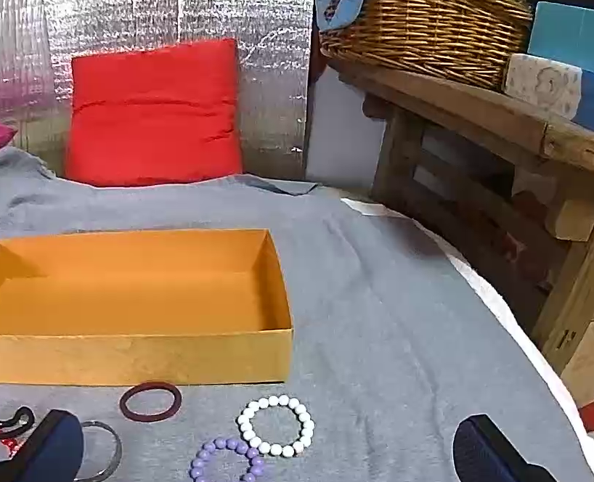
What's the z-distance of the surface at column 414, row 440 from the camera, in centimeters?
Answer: Looks like 35.2cm.
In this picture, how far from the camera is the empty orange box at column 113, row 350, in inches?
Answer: 13.9in or so.
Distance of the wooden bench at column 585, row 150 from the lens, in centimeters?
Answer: The wooden bench at column 585, row 150 sits about 42.8cm away.
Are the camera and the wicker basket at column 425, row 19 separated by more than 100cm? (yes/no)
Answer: no
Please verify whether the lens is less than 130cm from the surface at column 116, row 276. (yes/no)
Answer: yes
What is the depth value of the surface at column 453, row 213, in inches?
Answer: I'd say 40.5in.
